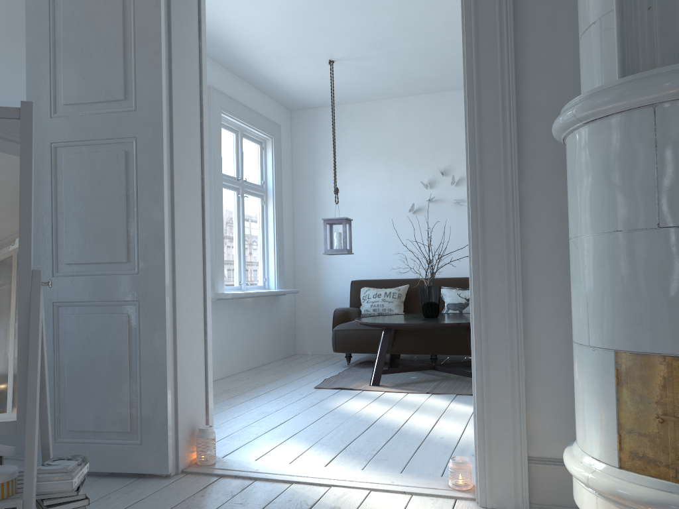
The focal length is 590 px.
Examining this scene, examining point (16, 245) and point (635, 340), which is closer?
point (635, 340)

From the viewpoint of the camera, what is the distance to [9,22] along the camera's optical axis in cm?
297

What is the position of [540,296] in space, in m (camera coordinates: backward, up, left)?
(-2.13, -0.11, -0.73)

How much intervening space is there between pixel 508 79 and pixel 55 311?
2.14m

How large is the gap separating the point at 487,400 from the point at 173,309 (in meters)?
1.40

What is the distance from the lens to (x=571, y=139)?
176cm

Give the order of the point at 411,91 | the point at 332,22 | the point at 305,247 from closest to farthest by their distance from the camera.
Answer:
the point at 332,22 < the point at 411,91 < the point at 305,247

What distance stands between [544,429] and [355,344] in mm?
3421

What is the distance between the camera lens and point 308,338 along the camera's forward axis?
6693 mm

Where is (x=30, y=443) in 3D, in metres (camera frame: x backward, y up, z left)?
(-1.88, -0.57, 0.99)

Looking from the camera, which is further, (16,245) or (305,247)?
(305,247)

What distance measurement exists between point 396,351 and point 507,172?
3425 millimetres

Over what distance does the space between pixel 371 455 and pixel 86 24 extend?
237 cm

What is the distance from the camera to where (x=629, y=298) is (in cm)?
153

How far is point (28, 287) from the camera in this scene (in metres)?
1.99

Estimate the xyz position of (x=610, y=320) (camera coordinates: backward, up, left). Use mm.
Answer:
(-1585, -149, -730)

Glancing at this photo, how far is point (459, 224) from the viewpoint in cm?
616

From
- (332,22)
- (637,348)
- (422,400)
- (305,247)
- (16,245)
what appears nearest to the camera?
(637,348)

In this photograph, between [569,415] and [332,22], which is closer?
[569,415]

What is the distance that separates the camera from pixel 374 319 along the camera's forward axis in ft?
16.3

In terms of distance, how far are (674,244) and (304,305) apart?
543cm

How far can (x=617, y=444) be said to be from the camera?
5.14ft

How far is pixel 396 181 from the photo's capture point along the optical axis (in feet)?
21.0
